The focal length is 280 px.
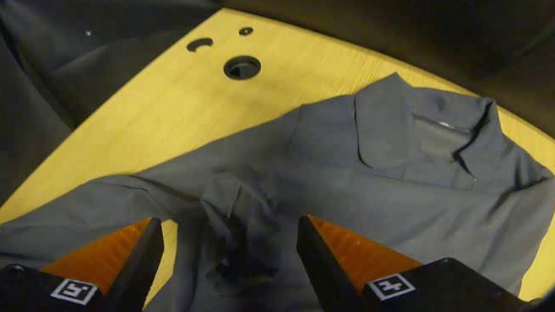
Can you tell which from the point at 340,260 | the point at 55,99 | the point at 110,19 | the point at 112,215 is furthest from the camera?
the point at 55,99

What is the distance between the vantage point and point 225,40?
0.405 metres

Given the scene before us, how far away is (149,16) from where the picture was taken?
42.6 cm

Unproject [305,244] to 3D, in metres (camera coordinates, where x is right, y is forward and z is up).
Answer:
(0.017, 0.140, -0.055)

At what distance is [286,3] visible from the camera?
0.350 m

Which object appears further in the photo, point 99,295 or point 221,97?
point 221,97

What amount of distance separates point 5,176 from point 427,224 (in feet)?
3.508

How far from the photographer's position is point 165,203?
9.93 inches

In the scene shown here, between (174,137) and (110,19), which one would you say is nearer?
(174,137)

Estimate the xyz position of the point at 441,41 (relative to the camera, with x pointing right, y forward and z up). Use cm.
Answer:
(22.2, 27.7, 15.0)

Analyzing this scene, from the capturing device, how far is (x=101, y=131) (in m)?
0.314

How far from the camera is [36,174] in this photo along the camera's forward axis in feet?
0.910

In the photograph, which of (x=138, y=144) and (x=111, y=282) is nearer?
(x=111, y=282)

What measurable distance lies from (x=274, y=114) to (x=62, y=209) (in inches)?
11.46

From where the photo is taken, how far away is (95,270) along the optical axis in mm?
83

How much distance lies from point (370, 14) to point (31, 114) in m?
0.786

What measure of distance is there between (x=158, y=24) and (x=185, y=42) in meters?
0.119

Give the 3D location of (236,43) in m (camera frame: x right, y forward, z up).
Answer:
(-0.063, 0.399, 0.205)

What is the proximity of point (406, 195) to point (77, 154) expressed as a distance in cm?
40.9

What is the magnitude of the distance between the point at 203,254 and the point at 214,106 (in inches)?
8.08

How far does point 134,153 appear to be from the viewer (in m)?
0.298

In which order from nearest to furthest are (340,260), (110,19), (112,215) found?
(340,260), (112,215), (110,19)

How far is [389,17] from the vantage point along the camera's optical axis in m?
0.284
